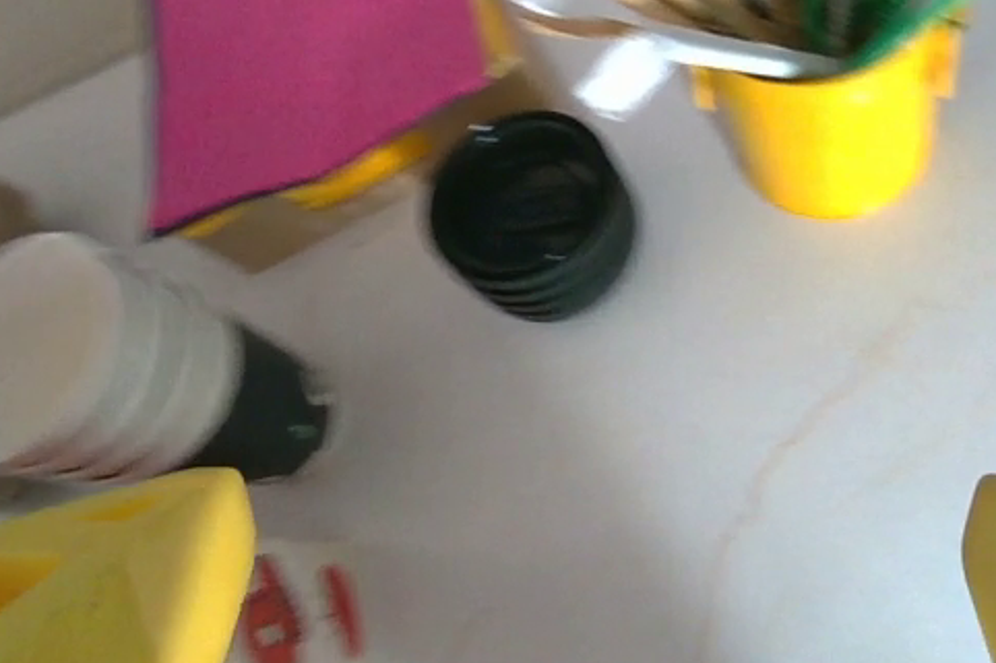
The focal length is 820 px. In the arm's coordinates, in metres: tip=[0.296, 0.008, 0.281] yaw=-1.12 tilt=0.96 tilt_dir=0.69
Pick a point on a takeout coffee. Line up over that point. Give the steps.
Takeout coffee: pixel (85, 358)
Spot straight below the gripper: (813, 586)
Offset right in the picture: about -0.222 m
Offset up in the picture: about 0.066 m
Picture right, in the arm's axes = (cos(yaw), sin(yaw)) = (cos(-1.12), sin(-1.12)) = (0.436, -0.900)
Picture up, in the arm's axes = (-sin(yaw), cos(yaw)) = (0.900, 0.436)
Move = offset right * picture right + offset up * picture up = -0.222 * (0.436, -0.900) + 0.066 * (0.900, 0.436) = (-0.037, 0.229) m
Goal = tip + move = (0.296, 0.008) + (-0.037, 0.229) = (0.259, 0.237) m
Length of the move = sqrt((-0.037)^2 + 0.229^2) = 0.232 m
Lined up already (within 0.02 m)? 0.232 >= 0.02, so no
